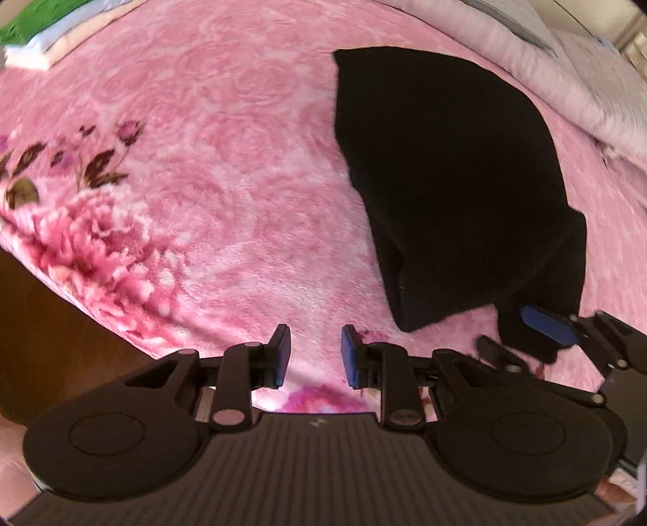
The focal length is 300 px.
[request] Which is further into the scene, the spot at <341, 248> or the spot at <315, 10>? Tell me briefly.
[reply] The spot at <315, 10> lies farther out.
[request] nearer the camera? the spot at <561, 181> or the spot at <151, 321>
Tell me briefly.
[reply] Pretty sure it's the spot at <151, 321>.
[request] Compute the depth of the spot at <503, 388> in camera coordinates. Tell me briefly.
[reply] It's 63 millimetres away.
